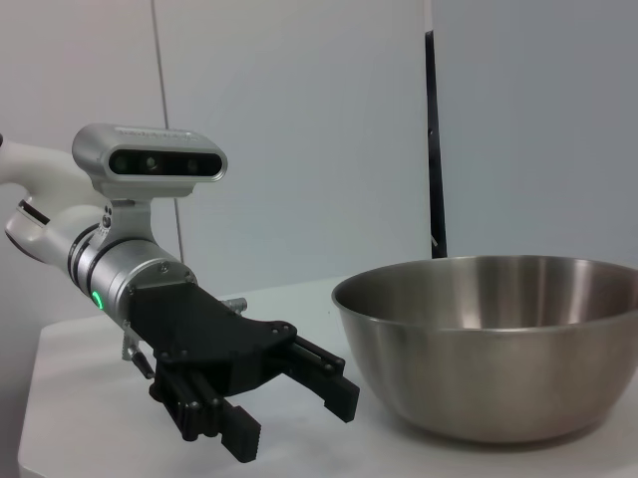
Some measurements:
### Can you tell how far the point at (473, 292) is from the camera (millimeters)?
569 mm

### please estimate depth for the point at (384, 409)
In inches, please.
20.2 in

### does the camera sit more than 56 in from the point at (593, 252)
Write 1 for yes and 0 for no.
0

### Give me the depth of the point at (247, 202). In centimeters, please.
90.4 cm

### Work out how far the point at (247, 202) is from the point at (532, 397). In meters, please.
0.588 m

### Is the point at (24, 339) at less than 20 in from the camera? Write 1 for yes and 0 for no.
0

